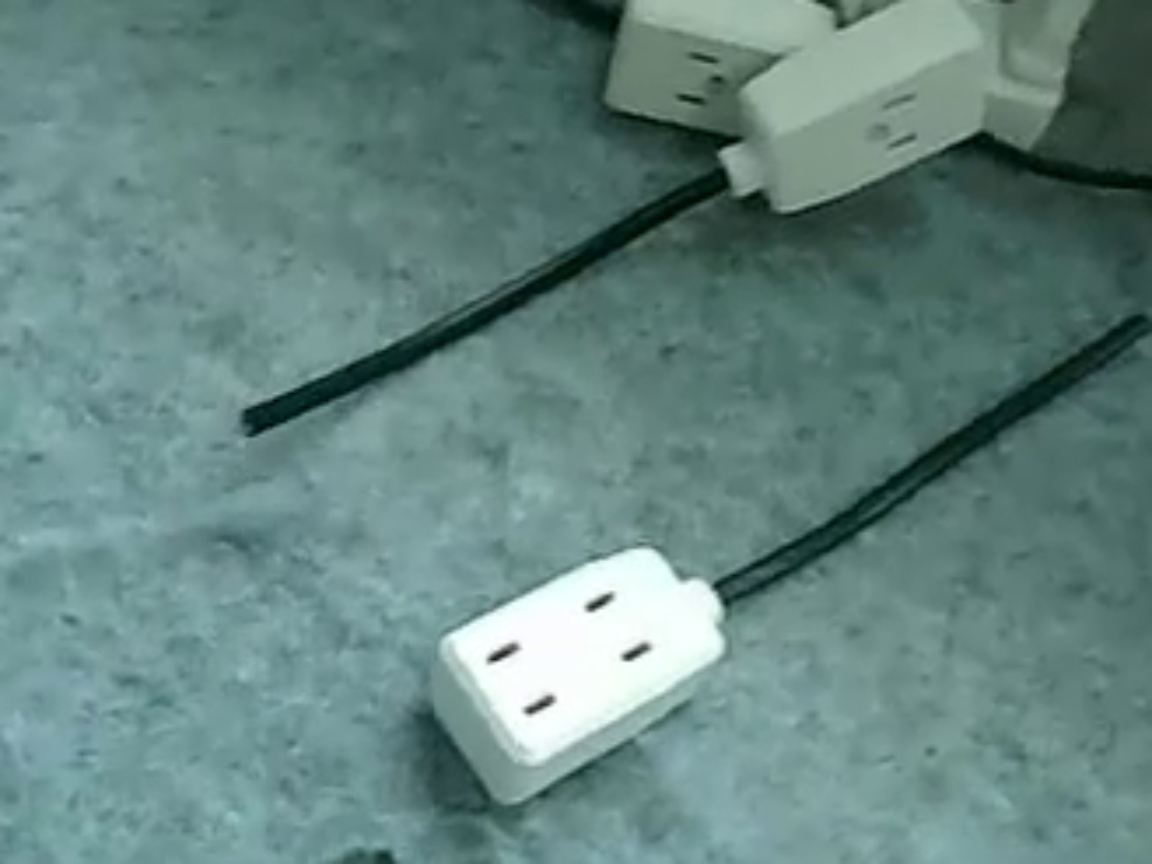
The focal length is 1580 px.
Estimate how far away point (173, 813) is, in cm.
26.2
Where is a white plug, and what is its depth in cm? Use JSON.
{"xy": [540, 683], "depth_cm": 24.9}
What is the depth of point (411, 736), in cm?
27.2
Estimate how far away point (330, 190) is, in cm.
31.2
